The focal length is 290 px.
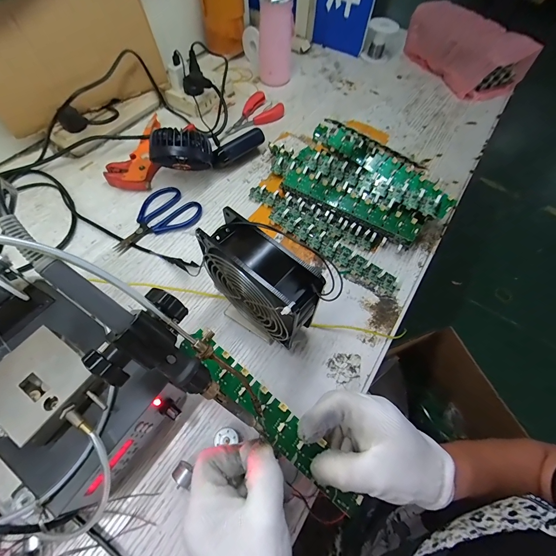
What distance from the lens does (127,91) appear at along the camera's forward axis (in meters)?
0.490

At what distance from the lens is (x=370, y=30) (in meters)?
0.608

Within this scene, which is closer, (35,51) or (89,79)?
(35,51)

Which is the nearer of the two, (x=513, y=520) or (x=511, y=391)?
(x=513, y=520)

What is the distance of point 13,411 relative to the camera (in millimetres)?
210

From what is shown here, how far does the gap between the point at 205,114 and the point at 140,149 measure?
0.155 meters

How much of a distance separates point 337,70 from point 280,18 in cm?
17.2

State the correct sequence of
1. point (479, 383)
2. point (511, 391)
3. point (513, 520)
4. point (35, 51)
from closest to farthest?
point (513, 520)
point (35, 51)
point (479, 383)
point (511, 391)

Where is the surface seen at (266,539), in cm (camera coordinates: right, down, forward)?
(-0.7, 17.0, 18.8)

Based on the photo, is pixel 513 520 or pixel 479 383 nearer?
pixel 513 520

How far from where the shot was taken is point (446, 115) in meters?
0.557

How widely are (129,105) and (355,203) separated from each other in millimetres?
423

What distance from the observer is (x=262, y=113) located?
1.748 feet

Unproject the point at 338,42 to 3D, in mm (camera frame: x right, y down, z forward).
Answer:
(136, -531, 655)

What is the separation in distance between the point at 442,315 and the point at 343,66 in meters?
1.058

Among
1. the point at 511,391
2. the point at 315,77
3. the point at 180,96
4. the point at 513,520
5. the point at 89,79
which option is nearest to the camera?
the point at 513,520

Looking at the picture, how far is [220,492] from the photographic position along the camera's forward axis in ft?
0.675

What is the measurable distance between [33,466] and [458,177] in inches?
25.08

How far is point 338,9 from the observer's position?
0.608 metres

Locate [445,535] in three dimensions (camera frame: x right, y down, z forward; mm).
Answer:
(136, 210, 236)

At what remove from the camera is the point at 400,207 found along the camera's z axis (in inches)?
15.58

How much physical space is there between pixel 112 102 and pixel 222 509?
1.967 ft

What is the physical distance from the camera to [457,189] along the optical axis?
1.531ft
